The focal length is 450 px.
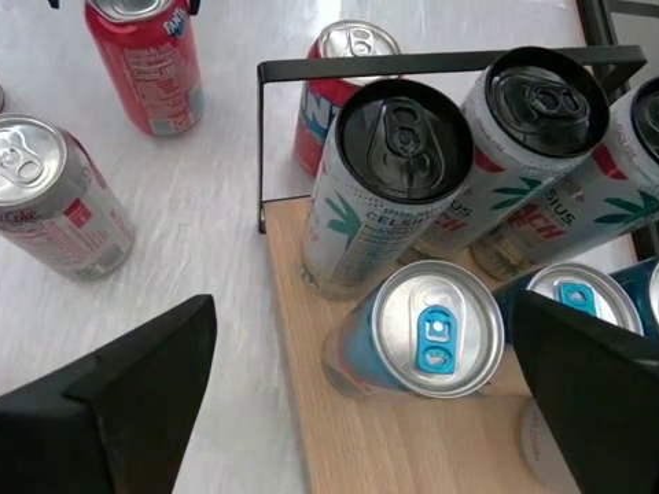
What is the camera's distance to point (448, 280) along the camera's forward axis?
0.579 ft

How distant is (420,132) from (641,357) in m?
0.114

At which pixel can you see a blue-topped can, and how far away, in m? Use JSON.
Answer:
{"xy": [438, 334], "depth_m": 0.168}

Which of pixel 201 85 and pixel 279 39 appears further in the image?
pixel 279 39

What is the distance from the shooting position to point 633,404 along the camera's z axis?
0.240 ft

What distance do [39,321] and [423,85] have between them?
0.990ft

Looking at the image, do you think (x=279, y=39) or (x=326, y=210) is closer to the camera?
(x=326, y=210)

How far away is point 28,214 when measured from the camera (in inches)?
8.65

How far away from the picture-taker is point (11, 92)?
36.6cm

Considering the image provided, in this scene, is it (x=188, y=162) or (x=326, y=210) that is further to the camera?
(x=188, y=162)

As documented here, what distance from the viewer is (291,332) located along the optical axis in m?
0.293

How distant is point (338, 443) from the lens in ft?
0.900

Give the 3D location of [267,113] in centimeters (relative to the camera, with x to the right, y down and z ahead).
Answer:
(-5.7, -12.1, 40.3)

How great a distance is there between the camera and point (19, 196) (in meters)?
0.214

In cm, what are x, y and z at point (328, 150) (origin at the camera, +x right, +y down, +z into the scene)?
(0.0, -3.7, 17.0)

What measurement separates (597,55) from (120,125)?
0.345 metres

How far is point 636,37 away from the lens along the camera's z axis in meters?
1.762
